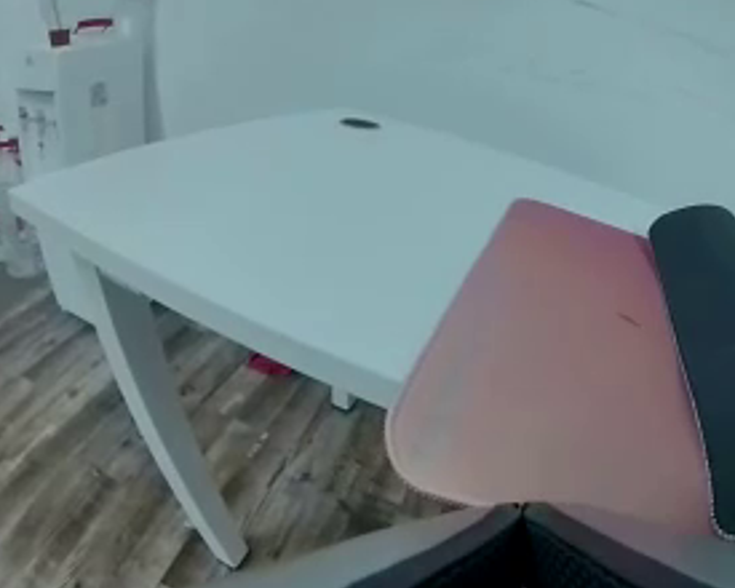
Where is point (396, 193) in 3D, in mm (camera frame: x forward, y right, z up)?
(429, 28, 106)

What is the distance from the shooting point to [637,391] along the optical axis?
0.194 m

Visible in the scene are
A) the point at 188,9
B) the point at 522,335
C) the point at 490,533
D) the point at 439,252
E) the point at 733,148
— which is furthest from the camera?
the point at 188,9

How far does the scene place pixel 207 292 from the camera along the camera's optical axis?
26.1 cm

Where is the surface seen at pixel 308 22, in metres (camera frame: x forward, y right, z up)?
(0.883, -0.169, 0.620)

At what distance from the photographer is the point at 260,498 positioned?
91.8 centimetres

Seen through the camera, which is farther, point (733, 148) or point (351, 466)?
point (351, 466)

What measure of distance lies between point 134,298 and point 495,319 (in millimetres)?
387

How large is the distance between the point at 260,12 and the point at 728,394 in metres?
1.164

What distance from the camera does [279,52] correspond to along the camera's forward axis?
945 mm

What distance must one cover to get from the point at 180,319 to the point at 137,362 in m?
1.060

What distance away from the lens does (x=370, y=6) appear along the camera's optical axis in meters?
0.807

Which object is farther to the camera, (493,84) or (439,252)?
(493,84)

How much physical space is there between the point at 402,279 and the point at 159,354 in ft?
1.166

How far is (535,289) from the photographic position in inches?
10.98

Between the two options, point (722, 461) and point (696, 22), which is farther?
point (696, 22)

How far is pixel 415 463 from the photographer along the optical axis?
0.165 metres

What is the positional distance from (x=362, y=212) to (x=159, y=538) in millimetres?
878

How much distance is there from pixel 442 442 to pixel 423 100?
84.0cm

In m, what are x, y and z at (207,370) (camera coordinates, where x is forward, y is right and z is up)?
(1.266, -0.495, -0.224)

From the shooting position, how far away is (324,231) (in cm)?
34.2

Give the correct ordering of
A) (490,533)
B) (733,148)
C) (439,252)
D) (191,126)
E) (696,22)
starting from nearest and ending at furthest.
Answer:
(490,533)
(439,252)
(696,22)
(733,148)
(191,126)

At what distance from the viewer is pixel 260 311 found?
0.816 ft
